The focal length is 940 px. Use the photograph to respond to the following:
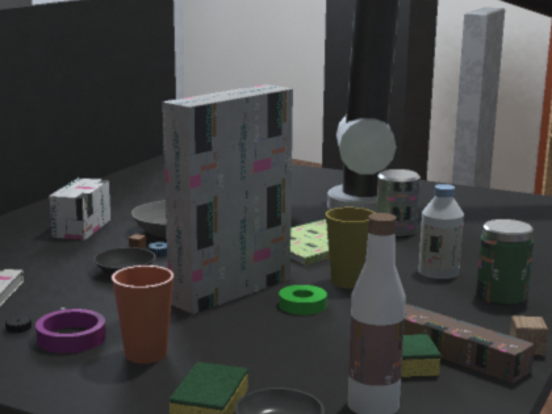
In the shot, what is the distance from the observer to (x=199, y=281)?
53.26 inches

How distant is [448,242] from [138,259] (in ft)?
1.653

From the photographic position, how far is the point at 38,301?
4.586 ft

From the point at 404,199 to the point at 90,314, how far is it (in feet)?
2.097

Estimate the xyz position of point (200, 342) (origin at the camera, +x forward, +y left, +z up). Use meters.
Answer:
(1.266, 0.102, -0.184)

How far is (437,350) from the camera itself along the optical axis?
1183 mm

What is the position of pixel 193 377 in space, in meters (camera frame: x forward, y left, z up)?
(1.099, 0.097, -0.202)

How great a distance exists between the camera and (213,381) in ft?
3.576

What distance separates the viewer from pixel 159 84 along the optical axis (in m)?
2.266

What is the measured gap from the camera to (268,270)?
145.6 centimetres

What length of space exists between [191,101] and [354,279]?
38.3 centimetres

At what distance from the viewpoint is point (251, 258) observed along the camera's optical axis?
1423 millimetres

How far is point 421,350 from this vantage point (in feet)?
3.879

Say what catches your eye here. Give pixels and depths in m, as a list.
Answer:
- cup (143, 310): 1.172 m
- cube (531, 331): 1.233 m
